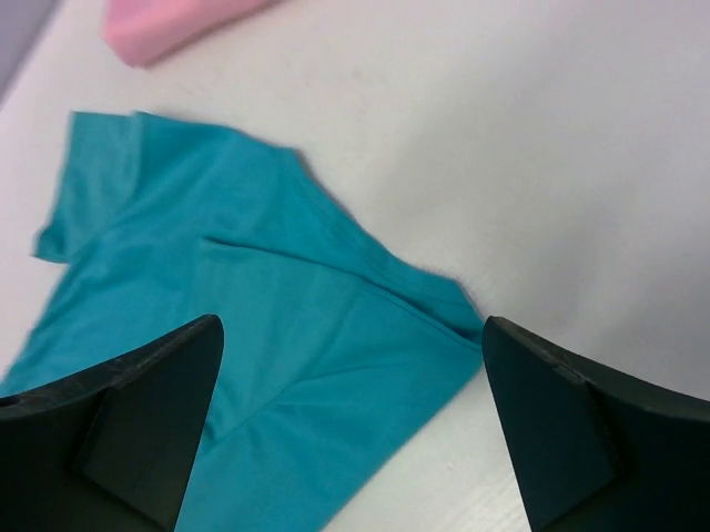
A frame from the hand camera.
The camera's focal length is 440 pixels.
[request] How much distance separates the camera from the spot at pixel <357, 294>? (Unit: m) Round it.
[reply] 0.29
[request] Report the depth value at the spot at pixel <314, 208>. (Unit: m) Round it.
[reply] 0.30
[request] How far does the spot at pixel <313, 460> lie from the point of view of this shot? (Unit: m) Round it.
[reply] 0.29
